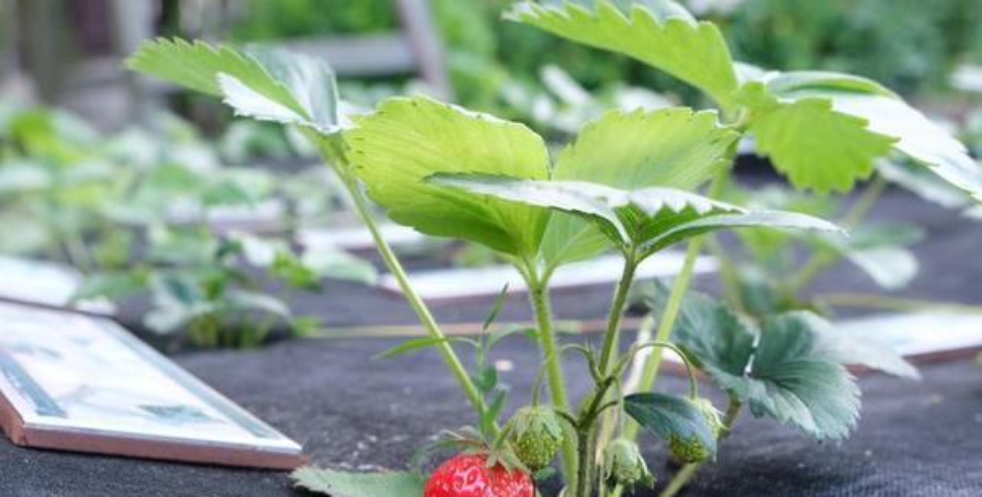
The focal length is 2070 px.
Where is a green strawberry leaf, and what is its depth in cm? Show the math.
Pixel: (631, 209)
Opposite edges: (427, 180), (838, 229)
Apparent size = sqrt((838 - 427)^2 + (229 - 180)^2) = 414 px
Physical size: about 11.3 cm
Distance from the camera = focal length * physical size / apparent size = 2070 * 11.3 / 414 = 56.5 cm
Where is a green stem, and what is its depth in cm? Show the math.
Pixel: (400, 271)
Opposite edges: (316, 138), (481, 410)
Apparent size = sqrt((481 - 316)^2 + (410 - 138)^2) = 318 px
Physical size: about 10.2 cm
Distance from the camera = focal length * physical size / apparent size = 2070 * 10.2 / 318 = 66.4 cm
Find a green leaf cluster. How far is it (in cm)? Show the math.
Pixel: (778, 363)
Opposite edges: (646, 301), (914, 376)
Apparent size = sqrt((914 - 646)^2 + (376 - 301)^2) = 278 px
Physical size: about 9.0 cm
Distance from the camera = focal length * physical size / apparent size = 2070 * 9.0 / 278 = 67.0 cm
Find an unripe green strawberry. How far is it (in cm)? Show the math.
Pixel: (536, 436)
Opposite edges: (533, 407), (537, 470)
Apparent size = sqrt((537 - 533)^2 + (470 - 407)^2) = 63 px
Physical size: about 1.8 cm
Distance from the camera = focal length * physical size / apparent size = 2070 * 1.8 / 63 = 59.1 cm
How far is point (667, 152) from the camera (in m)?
0.599
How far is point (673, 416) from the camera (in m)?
0.602
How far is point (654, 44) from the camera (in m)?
0.651
